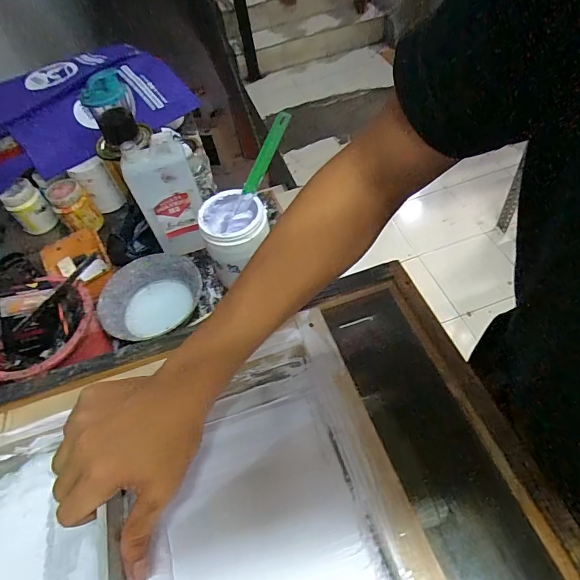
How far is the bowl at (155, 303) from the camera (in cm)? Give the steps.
Endpoints: (98, 297), (199, 297)
Actual size ~ 16.3 cm
Size in pixels = 199 - 98 = 101 px
Focal length ~ 410 px
Distance = focal length * actual size / size in pixels = 410 * 16.3 / 101 = 66.2 cm
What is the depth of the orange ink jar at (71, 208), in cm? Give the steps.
Endpoints: (57, 179), (95, 232)
Actual size ~ 12.6 cm
Size in pixels = sqrt((95 - 57)**2 + (232 - 179)**2) = 65 px
Distance = focal length * actual size / size in pixels = 410 * 12.6 / 65 = 79.5 cm
